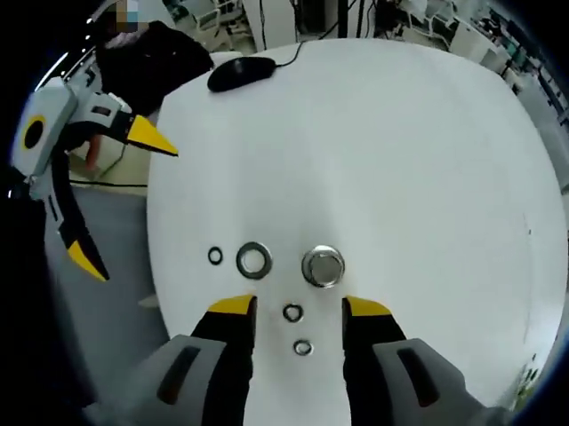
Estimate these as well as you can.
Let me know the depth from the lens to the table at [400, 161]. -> ~175 millimeters
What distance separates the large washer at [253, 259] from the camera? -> ~174 millimeters
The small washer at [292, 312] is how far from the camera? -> ~158 millimeters
